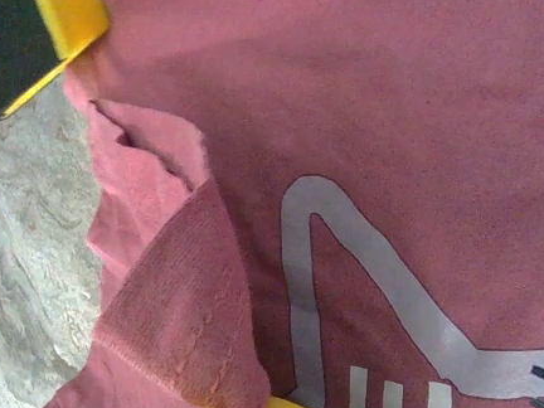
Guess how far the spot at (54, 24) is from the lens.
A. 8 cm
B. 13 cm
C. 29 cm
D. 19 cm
D.
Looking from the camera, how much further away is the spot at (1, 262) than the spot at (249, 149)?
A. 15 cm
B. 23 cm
A.
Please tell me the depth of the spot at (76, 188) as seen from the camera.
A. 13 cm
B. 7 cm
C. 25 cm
C.
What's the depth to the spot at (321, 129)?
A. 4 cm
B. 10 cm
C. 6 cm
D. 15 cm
D.
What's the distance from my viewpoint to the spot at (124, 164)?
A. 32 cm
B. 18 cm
B.
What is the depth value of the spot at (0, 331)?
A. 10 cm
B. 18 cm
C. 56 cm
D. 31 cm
D.
